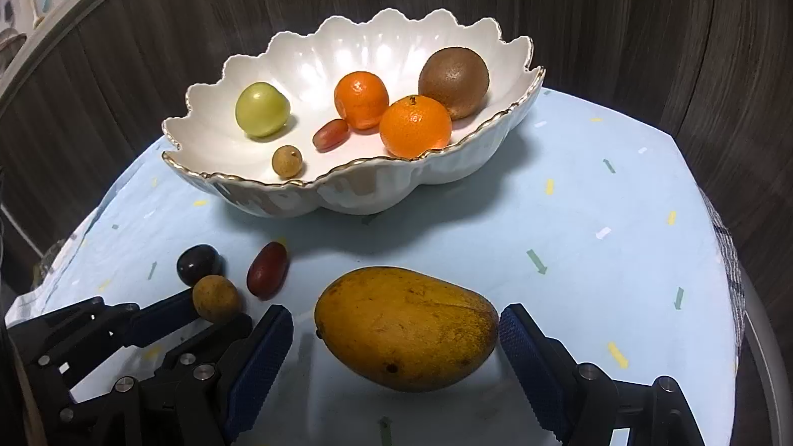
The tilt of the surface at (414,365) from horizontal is 38°.
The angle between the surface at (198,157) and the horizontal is 64°.
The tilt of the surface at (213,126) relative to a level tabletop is 59°.
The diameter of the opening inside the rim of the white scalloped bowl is 273 mm.
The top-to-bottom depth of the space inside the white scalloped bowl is 61 mm.
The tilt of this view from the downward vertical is 41°.
